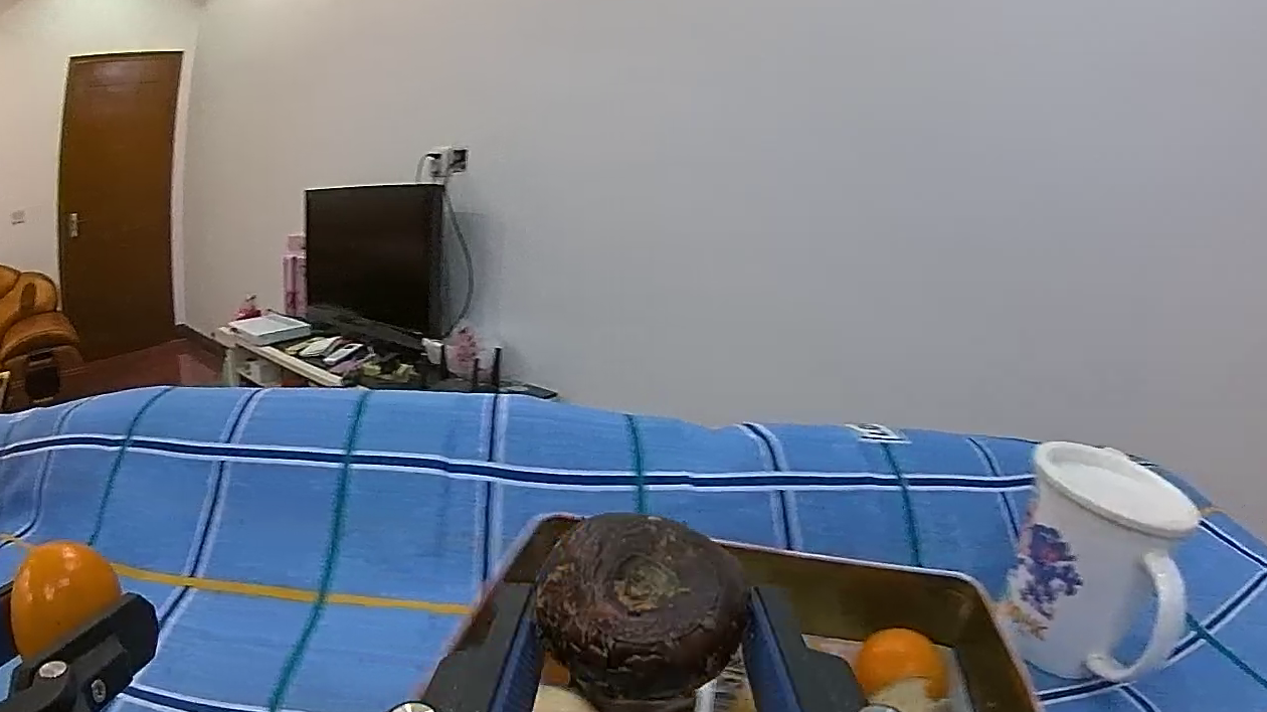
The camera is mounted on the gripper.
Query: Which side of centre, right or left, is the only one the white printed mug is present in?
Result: right
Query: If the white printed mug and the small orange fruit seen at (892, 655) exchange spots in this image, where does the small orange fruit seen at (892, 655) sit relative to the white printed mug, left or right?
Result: right
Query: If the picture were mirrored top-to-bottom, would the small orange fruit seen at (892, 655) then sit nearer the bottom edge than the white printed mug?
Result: no
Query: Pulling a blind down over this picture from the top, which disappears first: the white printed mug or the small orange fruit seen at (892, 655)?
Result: the white printed mug
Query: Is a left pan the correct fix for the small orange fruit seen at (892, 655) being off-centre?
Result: no
